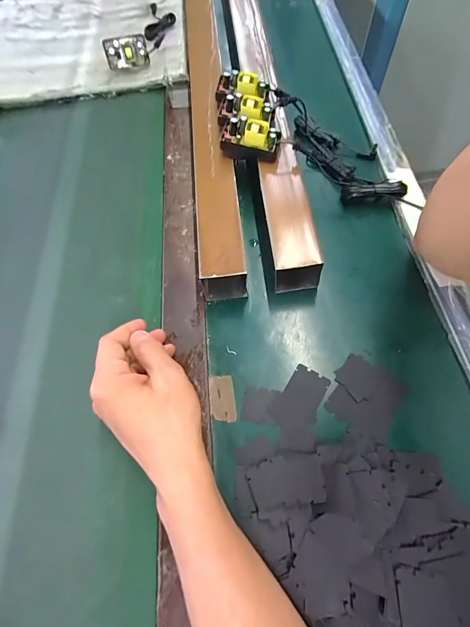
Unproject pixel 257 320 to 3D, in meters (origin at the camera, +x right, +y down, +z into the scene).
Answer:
(0.025, 0.007, 0.360)

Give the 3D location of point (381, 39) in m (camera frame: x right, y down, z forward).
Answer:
(0.349, -0.654, 0.757)

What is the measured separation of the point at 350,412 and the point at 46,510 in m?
0.286

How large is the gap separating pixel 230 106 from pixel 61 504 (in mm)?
471

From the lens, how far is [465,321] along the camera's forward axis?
12.72 inches

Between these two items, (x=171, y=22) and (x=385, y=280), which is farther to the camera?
(x=171, y=22)

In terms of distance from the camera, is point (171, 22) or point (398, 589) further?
point (171, 22)

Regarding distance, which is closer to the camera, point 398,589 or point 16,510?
point 398,589

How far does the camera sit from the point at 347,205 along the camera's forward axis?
0.422 meters

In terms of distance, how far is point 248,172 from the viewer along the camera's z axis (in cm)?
40.4

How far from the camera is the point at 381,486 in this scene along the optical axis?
0.830 feet

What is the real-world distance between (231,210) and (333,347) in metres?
0.186

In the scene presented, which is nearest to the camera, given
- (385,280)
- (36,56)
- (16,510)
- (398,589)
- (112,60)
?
(398,589)

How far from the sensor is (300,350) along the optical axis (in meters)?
0.337

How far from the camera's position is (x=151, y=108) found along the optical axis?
53.6cm

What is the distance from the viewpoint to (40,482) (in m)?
0.284

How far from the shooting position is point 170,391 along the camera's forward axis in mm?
255

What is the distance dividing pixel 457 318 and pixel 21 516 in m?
0.448

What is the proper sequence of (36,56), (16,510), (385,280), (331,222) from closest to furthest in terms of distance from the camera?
(16,510)
(385,280)
(331,222)
(36,56)

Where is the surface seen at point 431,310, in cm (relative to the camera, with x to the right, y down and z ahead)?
(21.4, -0.3, 34.5)

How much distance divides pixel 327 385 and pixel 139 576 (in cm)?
23.4

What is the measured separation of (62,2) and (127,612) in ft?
3.526

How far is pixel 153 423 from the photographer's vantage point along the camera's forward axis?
24.4 cm
